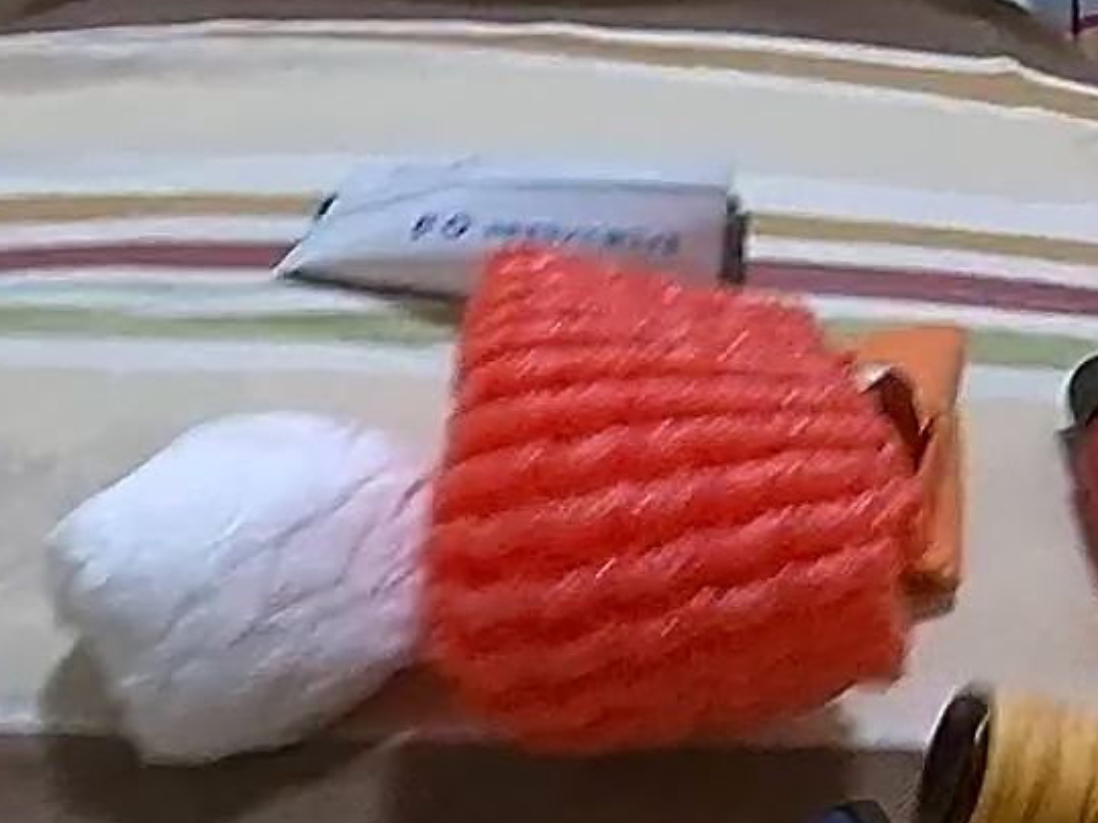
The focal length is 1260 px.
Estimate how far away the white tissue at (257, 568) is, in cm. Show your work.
True span ≈ 4.3 cm
Endpoints: (182, 435), (340, 714)
Span in pixels = √((340 - 182)² + (714 - 435)²) = 321 px
Distance = focal length · true span / span in pixels = 1260 · 4.3 / 321 = 16.9 cm
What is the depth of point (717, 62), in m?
0.322
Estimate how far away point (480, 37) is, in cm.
32.6
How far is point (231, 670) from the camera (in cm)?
15.5
